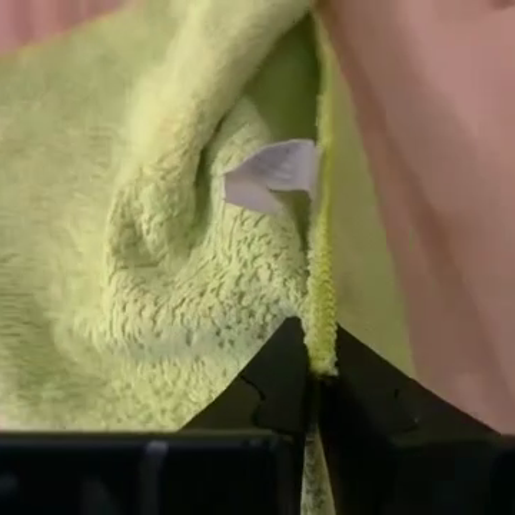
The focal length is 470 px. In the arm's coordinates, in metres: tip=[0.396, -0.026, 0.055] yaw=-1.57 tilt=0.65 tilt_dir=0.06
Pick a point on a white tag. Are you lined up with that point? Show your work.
White tag: at (275, 170)
Spot straight below the gripper: (311, 365)
Offset right in the image ≈ -0.012 m
Offset up in the image ≈ 0.061 m
Image right, in the arm's axes = (cos(yaw), sin(yaw)) = (cos(-1.57), sin(-1.57)) = (0.001, -1.000)
Image up, in the arm's axes = (-sin(yaw), cos(yaw)) = (1.000, 0.001)
Move = offset right × image right + offset up × image up = -0.012 × (0.001, -1.000) + 0.061 × (1.000, 0.001) = (0.061, 0.012) m
Target = tip + move = (0.396, -0.026) + (0.061, 0.012) = (0.457, -0.014) m
Length of the move = √(0.061² + 0.012²) = 0.062 m
Lined up (within 0.02 m)? 0.062 ≥ 0.02, so no
